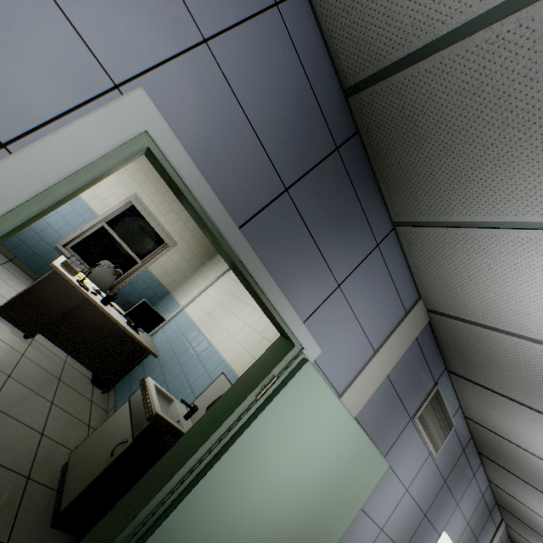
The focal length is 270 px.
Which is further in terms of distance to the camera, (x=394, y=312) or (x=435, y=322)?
(x=435, y=322)

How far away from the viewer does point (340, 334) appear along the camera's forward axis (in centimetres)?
211

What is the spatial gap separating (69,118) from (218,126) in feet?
2.07

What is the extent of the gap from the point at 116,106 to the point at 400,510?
14.7ft

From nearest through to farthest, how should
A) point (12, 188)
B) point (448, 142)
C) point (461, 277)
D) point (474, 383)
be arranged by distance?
point (12, 188) < point (448, 142) < point (461, 277) < point (474, 383)

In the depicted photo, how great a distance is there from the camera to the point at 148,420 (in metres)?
2.15

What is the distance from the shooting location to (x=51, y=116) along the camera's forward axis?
3.52 feet

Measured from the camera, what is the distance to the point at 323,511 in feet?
6.72

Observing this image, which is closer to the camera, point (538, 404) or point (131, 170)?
point (538, 404)

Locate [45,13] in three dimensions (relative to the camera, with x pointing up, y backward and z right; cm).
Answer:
(97, -102, -85)

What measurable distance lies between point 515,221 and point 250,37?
68.6 inches

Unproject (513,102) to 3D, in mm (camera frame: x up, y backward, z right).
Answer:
(737, -1183, 1055)

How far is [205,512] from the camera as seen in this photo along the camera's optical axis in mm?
1603

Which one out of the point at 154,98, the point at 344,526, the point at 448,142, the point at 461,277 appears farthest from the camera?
the point at 344,526

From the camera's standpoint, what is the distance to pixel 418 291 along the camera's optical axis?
2.52 metres

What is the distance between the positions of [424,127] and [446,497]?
4.71m

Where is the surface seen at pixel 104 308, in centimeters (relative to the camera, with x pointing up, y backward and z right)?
(-51, -373, -229)

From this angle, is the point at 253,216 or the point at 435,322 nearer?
the point at 253,216

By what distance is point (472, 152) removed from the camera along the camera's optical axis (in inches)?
56.2

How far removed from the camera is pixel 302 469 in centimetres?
191

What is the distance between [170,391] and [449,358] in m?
3.22

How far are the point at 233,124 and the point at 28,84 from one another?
2.72 feet

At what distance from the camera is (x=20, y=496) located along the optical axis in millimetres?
1928
